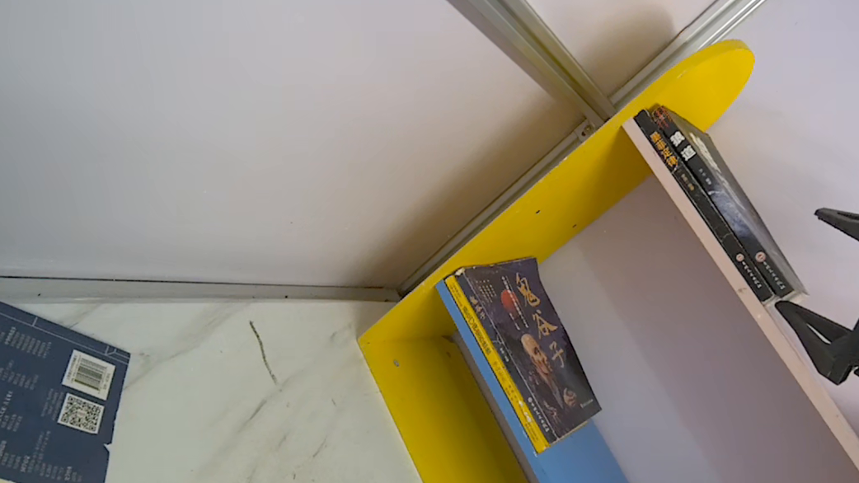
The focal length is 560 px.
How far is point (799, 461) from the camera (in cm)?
66.0
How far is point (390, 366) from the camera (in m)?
0.71
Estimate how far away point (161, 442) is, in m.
0.44
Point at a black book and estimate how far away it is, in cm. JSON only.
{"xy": [720, 228], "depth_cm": 51.7}
